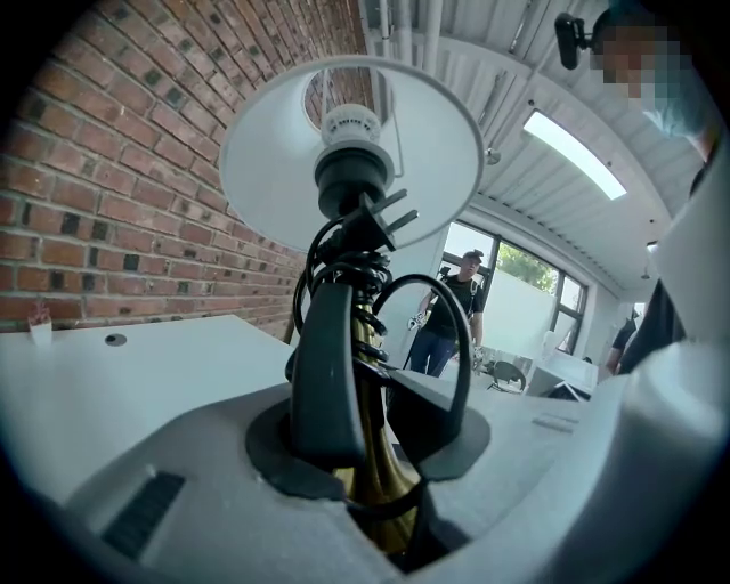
For this image, determine the depth of the spot at (261, 260). Use feet.
Answer:
I'd estimate 2.4 feet.
What's the distance to the spot at (511, 265) from the camera position in feet?
Answer:
The spot at (511, 265) sits about 7.9 feet away.
Is the spot at (513, 230) further away from the camera than the spot at (508, 164)?
Answer:
yes
Which one is more in the foreground, the spot at (510, 313) or the spot at (205, 293)?
Answer:
The spot at (205, 293) is closer to the camera.
Report the point-to-point distance between the spot at (513, 230) and the spot at (205, 293). Use feet.
Answer:
Around 11.2 feet, point to point.
How far away from the viewer does the spot at (414, 293) sit in feet?
Answer:
Depth: 7.5 feet.
